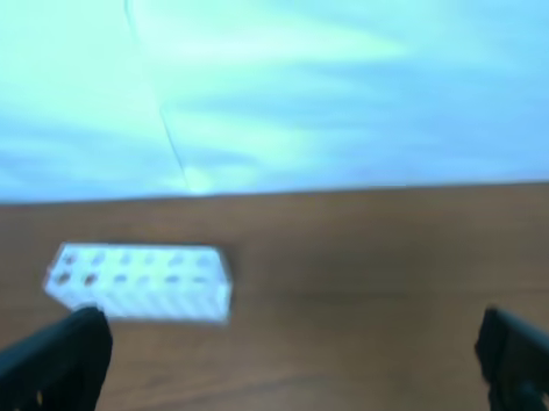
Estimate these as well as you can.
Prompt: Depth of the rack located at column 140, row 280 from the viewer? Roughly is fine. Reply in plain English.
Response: From the viewpoint of this photo, the rack located at column 140, row 280 is 16 inches away.

